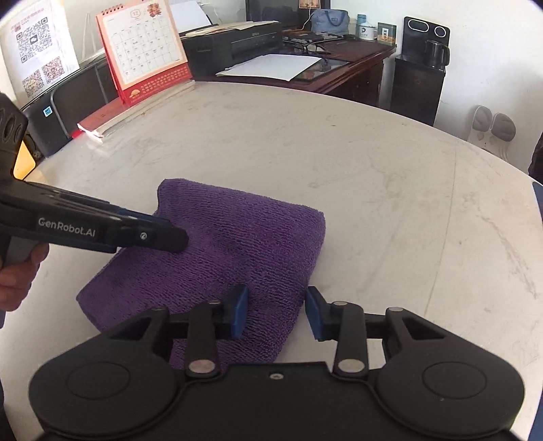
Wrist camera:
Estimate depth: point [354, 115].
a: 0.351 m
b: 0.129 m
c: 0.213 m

a

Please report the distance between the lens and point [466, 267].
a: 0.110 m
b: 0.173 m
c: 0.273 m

b

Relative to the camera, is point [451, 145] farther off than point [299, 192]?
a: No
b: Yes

b

